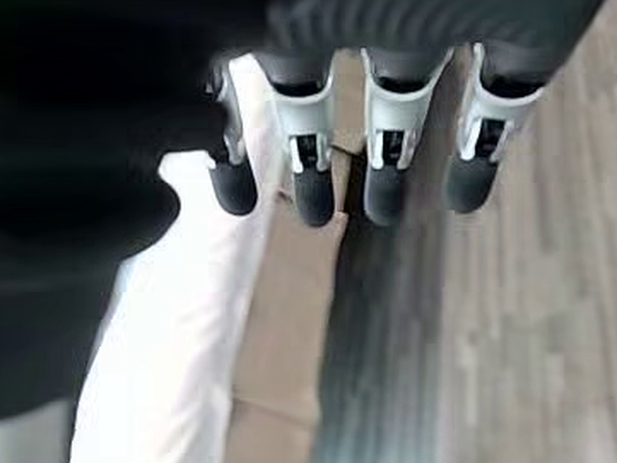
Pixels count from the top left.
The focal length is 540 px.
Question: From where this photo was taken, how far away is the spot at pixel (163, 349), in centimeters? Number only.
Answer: 80.1

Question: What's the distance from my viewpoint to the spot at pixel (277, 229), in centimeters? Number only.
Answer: 99.4

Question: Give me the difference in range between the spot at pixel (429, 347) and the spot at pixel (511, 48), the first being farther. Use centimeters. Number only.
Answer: 99.0

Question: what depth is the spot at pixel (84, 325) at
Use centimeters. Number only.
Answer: 11.1

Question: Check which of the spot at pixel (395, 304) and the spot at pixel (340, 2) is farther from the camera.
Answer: spot at pixel (395, 304)

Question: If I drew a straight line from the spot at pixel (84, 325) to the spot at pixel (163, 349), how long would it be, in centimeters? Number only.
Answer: 72.9

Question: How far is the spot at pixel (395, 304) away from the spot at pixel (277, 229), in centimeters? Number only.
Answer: 40.2

